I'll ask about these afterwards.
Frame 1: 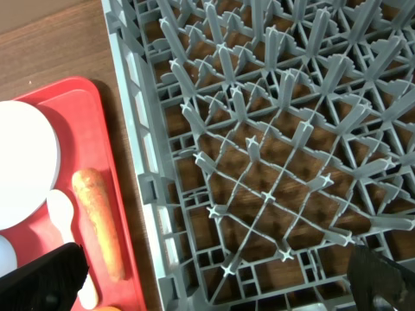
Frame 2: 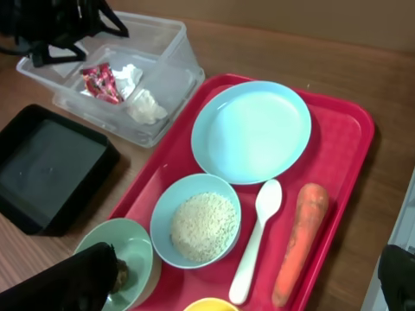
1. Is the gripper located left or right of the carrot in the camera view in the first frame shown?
right
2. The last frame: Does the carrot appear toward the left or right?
right
